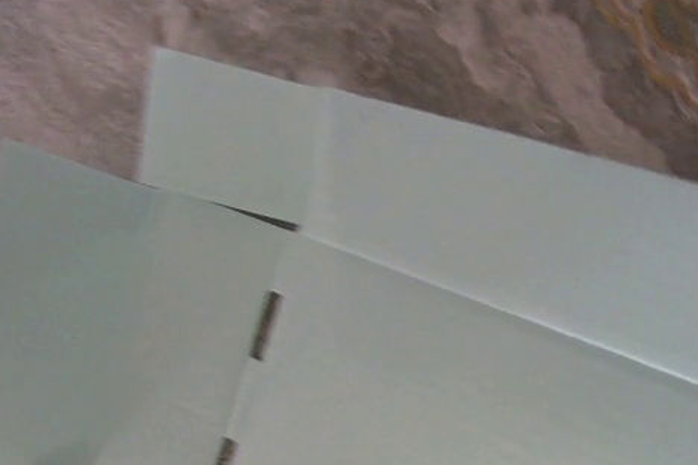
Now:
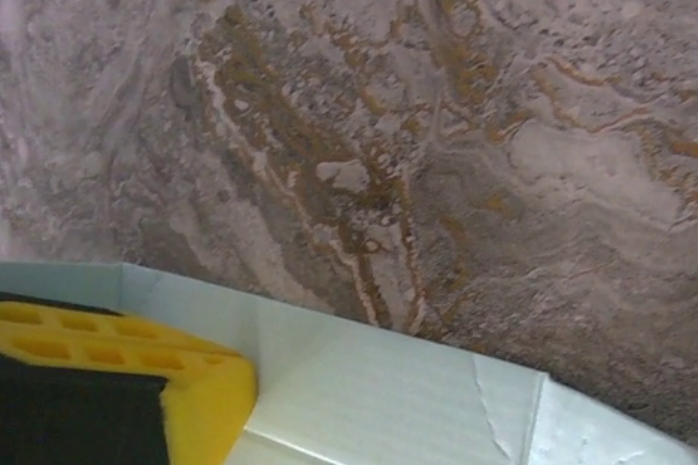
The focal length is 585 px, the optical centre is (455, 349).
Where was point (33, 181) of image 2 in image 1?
out of view
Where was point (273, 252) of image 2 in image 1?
[590, 80]
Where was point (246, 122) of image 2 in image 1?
out of view
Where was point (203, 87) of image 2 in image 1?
out of view
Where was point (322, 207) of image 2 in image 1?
[677, 34]
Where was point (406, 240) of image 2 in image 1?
out of view
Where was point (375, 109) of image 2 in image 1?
out of view
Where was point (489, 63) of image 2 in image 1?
out of view
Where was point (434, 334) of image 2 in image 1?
out of view
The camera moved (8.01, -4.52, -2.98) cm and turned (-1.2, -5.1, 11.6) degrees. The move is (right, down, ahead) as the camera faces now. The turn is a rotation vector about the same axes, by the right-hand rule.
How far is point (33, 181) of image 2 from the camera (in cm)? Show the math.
In image 1: out of view, so can't triangulate
Depth by eye ≈ 20.7 cm
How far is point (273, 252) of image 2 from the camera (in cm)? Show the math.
In image 1: (590, 80)
Lens distortion: small
Corrected for the turn = (590, 80) rotated by (1.2, 5.1, -11.6) degrees = (587, 31)
Parallax in x = 587 - 273 = 314 px
Pixels from centre = 587 - 455 = 132 px
Depth = (focal length × move right - pixels from centre × move ahead) / parallax = (585 × 8.01 - 132 × (-2.98)) / 314 = (4685.85 - (-393.36)) / 314 = 5079.21 / 314 = 16.2 cm
